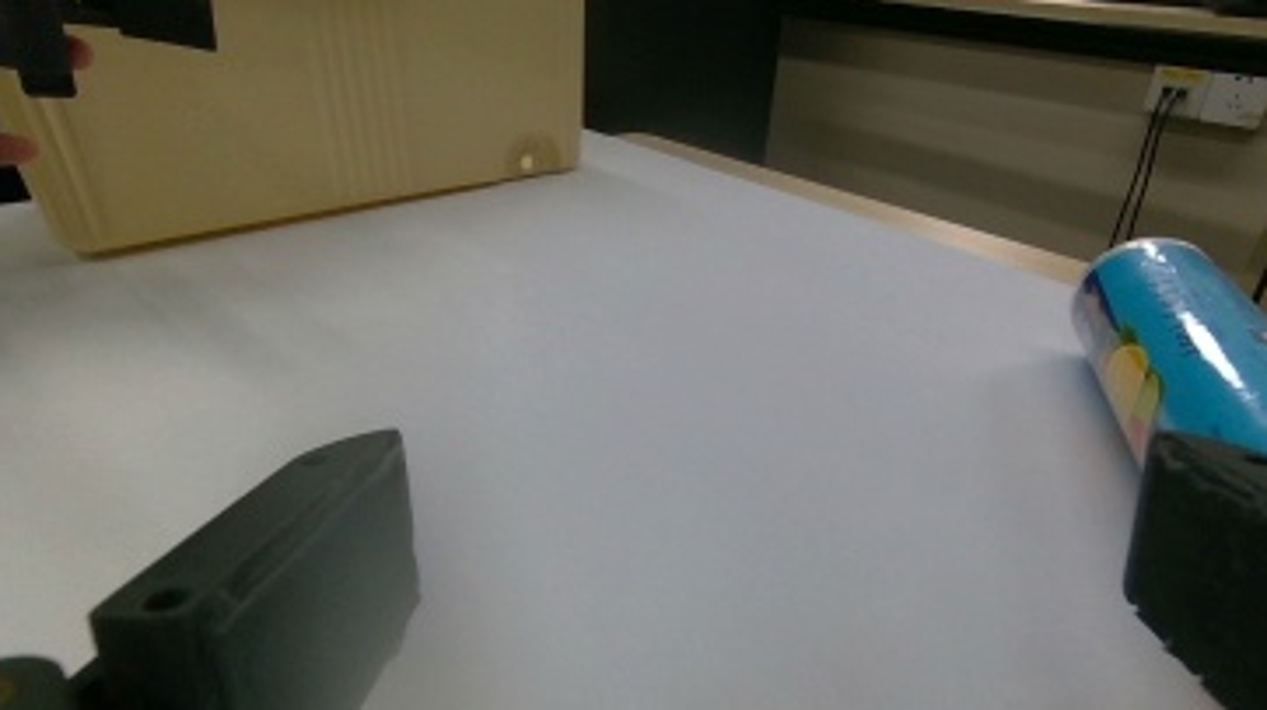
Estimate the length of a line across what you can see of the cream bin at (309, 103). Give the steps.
Physical size ~ 30.9 cm
Edge pixels: (41, 144), (581, 46)
Size in pixels = sqrt((581 - 41)**2 + (144 - 46)**2) = 549 px
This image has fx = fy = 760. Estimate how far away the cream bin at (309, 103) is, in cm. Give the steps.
Distance = focal length * physical size / size in pixels = 760 * 30.9 / 549 = 42.8 cm
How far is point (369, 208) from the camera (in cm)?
48.5
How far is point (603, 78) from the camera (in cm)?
120.3
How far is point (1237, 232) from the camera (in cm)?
130.2
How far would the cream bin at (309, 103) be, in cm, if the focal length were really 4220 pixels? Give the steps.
Distance = focal length * physical size / size in pixels = 4220 * 30.9 / 549 = 237.5 cm
